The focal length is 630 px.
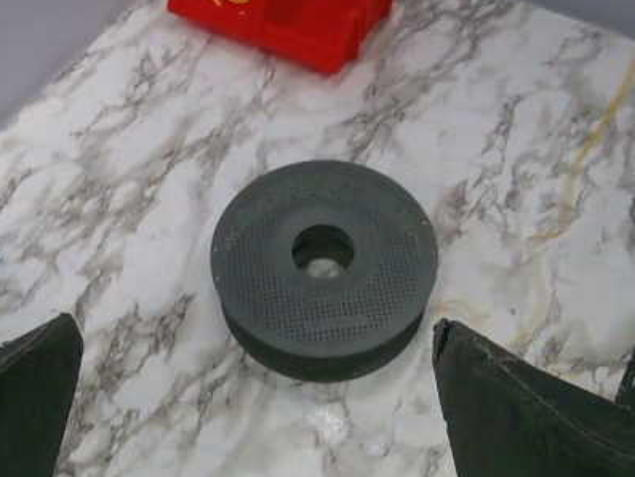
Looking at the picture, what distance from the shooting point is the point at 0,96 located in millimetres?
713

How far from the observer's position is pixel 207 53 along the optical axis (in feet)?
2.565

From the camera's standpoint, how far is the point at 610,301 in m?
0.603

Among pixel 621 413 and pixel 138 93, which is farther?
pixel 138 93

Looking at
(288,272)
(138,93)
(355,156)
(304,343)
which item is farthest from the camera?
(138,93)

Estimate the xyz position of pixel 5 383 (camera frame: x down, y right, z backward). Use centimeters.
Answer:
(2.6, -5.6, -10.7)

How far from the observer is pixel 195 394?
0.552 m

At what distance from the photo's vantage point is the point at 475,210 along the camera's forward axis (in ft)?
2.158

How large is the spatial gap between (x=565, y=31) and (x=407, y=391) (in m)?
0.515

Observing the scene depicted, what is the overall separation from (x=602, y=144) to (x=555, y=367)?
27.4cm

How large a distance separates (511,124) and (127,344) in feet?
1.567

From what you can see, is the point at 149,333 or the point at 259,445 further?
the point at 149,333

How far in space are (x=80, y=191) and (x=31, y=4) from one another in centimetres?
22.7

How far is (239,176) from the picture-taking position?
68.0 cm

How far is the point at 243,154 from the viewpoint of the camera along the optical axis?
69.6 centimetres

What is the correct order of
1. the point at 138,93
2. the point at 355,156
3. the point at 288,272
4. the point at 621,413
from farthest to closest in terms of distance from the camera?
the point at 138,93 > the point at 355,156 > the point at 288,272 > the point at 621,413

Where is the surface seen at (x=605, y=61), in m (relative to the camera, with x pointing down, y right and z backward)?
(-0.210, 0.342, -0.771)

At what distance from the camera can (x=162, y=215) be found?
0.654 metres

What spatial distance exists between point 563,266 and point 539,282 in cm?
3.1

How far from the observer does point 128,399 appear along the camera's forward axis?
0.549 m

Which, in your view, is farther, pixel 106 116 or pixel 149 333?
pixel 106 116

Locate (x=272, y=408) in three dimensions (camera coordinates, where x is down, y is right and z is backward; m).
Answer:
(0.150, -0.040, -0.546)
